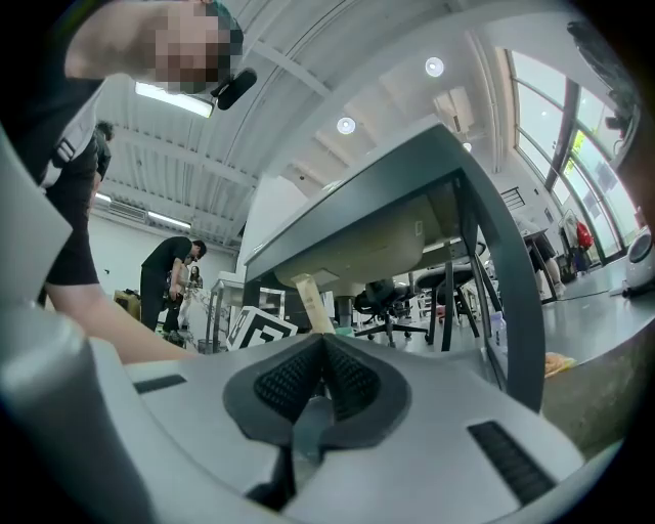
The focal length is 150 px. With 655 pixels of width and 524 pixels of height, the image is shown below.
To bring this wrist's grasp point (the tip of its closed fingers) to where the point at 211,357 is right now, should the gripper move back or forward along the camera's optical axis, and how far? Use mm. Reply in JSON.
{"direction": "back", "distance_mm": 48}

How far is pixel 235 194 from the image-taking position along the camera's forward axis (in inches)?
110.36

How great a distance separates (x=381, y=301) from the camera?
42.85 inches

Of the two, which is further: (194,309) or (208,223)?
(208,223)

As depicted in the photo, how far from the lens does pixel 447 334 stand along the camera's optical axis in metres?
0.559

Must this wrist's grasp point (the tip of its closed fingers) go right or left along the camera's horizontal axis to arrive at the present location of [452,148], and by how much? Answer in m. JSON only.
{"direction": "right", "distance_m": 0.137}

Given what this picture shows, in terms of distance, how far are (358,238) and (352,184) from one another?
10.1 cm

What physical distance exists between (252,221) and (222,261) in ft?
10.840

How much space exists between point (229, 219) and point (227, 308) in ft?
9.571

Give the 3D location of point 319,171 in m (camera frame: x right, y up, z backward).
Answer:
(-0.308, 3.738, -6.010)

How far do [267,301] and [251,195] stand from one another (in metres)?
2.299

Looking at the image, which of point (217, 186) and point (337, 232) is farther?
point (217, 186)

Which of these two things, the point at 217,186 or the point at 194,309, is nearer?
the point at 194,309

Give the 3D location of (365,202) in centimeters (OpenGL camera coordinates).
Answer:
(5.1, 7.6, -19.4)

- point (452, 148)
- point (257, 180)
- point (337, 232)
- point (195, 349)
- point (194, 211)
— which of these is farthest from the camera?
point (194, 211)

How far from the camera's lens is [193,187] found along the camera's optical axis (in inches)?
95.94

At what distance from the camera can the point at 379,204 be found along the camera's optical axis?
178 mm

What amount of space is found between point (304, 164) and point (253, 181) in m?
4.099

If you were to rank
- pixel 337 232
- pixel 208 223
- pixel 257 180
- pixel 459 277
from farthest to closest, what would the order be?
pixel 208 223, pixel 257 180, pixel 459 277, pixel 337 232

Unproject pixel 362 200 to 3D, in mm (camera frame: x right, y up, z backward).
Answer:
(48, 81, -198)

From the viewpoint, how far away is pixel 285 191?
11.583ft

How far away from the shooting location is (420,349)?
83.6 centimetres

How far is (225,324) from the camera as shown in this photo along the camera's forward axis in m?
1.471

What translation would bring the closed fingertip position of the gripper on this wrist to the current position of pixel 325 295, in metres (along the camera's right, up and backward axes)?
(-0.006, -0.356, -1.643)

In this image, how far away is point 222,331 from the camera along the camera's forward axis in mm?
1423

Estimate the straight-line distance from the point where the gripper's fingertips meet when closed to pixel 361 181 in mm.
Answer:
198

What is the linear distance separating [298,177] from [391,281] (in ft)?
21.140
